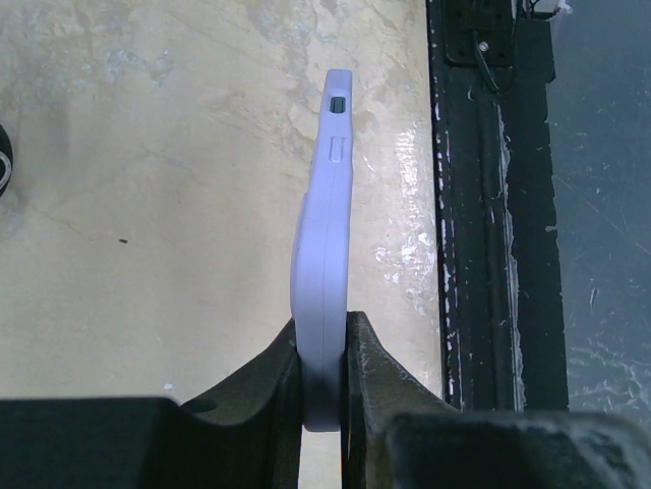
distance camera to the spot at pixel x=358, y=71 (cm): 41.0
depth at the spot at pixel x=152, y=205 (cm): 37.9
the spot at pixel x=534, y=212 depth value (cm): 39.5
